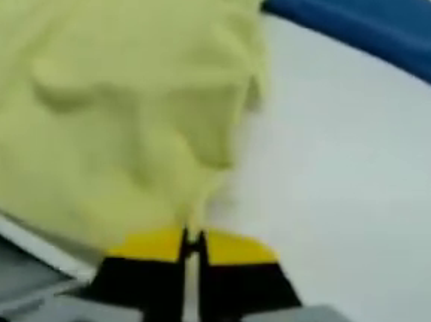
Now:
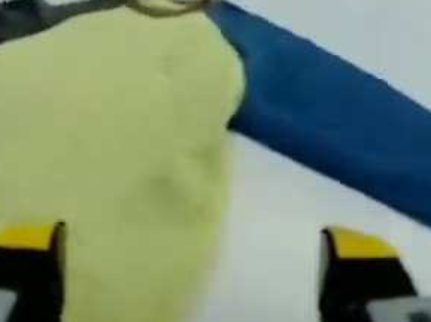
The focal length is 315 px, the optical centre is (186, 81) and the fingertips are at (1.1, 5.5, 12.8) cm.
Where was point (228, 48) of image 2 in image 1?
out of view
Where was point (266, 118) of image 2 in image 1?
[296, 2]
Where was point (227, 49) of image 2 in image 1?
out of view
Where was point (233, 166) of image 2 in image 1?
[272, 40]
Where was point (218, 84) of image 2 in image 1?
out of view
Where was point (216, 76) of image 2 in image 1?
out of view
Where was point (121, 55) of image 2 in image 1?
out of view
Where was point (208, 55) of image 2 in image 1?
out of view
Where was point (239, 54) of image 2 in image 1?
out of view
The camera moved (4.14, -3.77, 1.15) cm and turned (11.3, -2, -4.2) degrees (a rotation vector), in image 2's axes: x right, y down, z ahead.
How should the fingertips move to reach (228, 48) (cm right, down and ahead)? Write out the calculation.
Same point in image 1: out of view, so can't triangulate
Depth by eye ≈ 30.3 cm
Right of the camera = (x − centre x) × depth ÷ focal length = (228 − 186) × 30.3 ÷ 315 = 4.0 cm
Down from the camera = (y − centre y) × depth ÷ focal length = (48 − 81) × 30.3 ÷ 315 = -3.2 cm
From the fingertips = (right, down, depth) − fingertips = (4.0, -3.2, 30.3) − (1.1, 5.5, 12.8) = (2.9, -8.7, 17.5) cm
If I closed now, would that point be between the fingertips? no
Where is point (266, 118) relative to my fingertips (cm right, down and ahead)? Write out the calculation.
Same point in image 1: (296, 2)
Lens distortion: too large to triangulate
Depth by eye ≈ 23.2 cm
Right of the camera ≈ 6.1 cm
Down from the camera ≈ 2.8 cm
From the fingertips = (right, down, depth) − fingertips = (6.1, 2.8, 23.2) − (1.1, 5.5, 12.8) = (5.0, -2.7, 10.4) cm
If I closed now, would that point be between the fingertips? no
